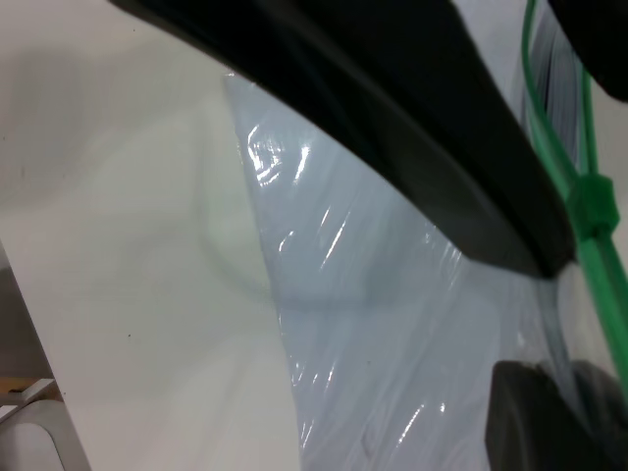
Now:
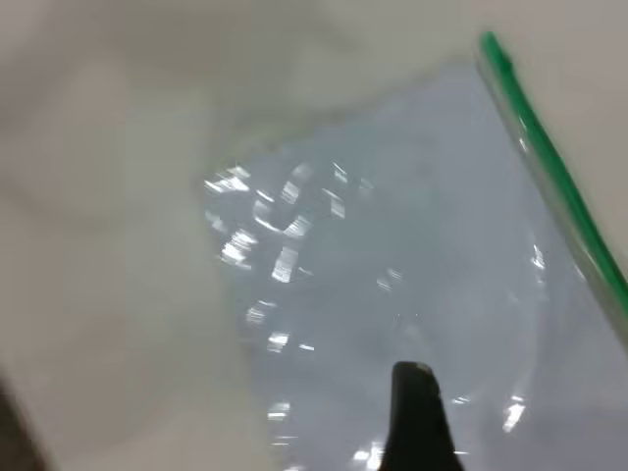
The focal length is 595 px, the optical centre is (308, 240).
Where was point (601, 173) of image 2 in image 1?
out of view
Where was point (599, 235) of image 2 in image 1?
out of view
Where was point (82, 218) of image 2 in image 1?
[140, 131]
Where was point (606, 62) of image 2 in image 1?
out of view
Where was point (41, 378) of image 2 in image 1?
[81, 313]
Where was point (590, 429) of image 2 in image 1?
out of view
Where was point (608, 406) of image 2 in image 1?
out of view
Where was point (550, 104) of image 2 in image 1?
out of view
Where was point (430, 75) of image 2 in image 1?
out of view
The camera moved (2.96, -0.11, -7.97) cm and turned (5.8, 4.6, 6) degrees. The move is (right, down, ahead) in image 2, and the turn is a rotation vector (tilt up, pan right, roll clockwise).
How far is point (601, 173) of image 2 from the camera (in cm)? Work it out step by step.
Same point in image 1: out of view, so can't triangulate
Depth by eye ≈ 35.3 cm
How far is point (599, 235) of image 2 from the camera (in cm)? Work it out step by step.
Same point in image 1: out of view, so can't triangulate
Depth by eye ≈ 34.7 cm
